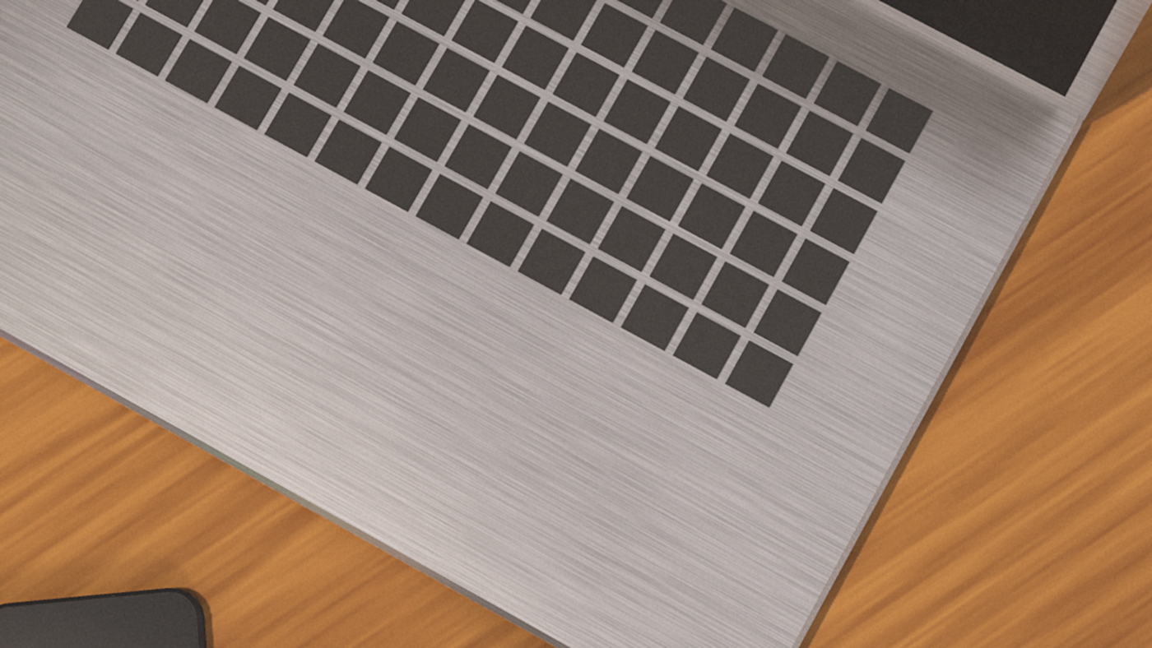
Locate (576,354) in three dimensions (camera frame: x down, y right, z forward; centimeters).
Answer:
(1.0, 0.0, 85.7)

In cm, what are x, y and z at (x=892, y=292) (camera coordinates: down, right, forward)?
(-1.0, 10.1, 85.7)

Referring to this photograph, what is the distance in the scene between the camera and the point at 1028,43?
32.98 inches

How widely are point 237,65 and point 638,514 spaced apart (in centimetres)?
19.8

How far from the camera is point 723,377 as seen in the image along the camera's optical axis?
85.4cm

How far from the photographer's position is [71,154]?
0.875m

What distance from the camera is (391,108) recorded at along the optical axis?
873 millimetres

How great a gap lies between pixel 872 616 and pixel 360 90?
0.237 meters

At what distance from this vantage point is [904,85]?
2.854 feet

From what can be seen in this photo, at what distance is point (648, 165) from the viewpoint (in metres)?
0.867

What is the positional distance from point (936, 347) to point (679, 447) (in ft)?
0.290

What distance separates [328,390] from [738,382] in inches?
5.16

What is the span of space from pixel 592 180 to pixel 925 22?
0.390ft

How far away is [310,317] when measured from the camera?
0.863 metres

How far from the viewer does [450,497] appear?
0.850 metres

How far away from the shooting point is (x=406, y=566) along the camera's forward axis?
85.9cm

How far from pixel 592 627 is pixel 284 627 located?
0.100 m

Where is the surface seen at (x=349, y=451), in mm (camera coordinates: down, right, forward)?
(41, -72, 854)
